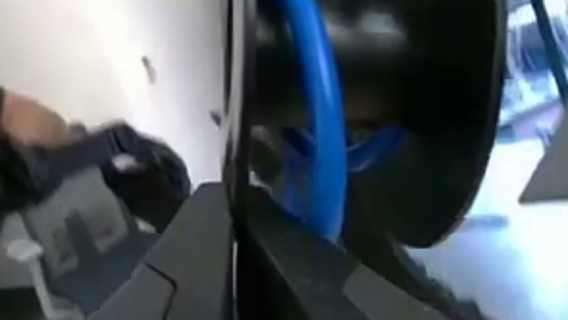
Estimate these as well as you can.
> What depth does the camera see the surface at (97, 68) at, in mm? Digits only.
2722
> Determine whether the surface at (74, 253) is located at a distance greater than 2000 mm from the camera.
Yes.
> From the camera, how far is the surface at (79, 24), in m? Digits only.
2.669
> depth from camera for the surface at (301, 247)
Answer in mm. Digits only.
80
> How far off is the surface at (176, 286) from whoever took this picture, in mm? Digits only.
69
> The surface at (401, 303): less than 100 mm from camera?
Yes.
